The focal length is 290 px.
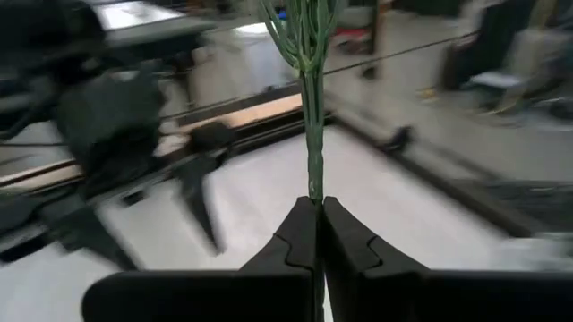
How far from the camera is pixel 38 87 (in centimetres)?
18.8

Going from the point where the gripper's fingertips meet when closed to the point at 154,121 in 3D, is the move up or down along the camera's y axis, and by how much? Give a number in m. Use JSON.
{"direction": "up", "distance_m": 0.047}

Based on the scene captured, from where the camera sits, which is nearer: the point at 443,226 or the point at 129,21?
the point at 443,226

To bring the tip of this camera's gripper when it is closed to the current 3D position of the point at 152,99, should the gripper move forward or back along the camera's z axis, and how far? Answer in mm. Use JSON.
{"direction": "forward", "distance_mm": 79}

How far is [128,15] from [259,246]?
98.9cm

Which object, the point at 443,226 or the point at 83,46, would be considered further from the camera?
the point at 443,226

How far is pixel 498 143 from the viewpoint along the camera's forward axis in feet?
6.542

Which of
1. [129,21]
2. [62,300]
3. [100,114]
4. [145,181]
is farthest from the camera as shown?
[129,21]

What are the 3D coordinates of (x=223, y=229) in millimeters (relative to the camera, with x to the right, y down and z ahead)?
(-85, 87, 370)

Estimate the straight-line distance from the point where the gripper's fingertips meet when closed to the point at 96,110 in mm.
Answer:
152

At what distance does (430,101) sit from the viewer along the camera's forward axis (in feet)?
8.552

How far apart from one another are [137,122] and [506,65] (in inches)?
122.61

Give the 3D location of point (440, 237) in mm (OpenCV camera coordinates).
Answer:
(176, 88, 333)

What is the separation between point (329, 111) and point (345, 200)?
24.2 cm

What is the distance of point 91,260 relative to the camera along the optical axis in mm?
342

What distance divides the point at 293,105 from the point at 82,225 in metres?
0.484

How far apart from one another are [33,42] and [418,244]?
378 mm

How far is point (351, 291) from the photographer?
0.210 ft

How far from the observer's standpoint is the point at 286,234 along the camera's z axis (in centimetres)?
7.3

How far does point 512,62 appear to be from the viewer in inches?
95.91

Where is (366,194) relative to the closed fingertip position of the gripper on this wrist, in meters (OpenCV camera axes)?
(0.097, 0.027, 0.294)

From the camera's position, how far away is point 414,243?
0.329 meters

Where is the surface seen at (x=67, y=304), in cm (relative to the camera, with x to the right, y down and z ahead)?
(-23.3, 14.9, 29.9)

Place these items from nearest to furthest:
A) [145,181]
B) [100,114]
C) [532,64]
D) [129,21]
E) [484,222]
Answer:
[100,114] → [145,181] → [484,222] → [129,21] → [532,64]

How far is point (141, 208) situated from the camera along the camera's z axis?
0.414 meters

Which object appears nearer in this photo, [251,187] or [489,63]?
[251,187]

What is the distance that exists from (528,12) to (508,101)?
681 millimetres
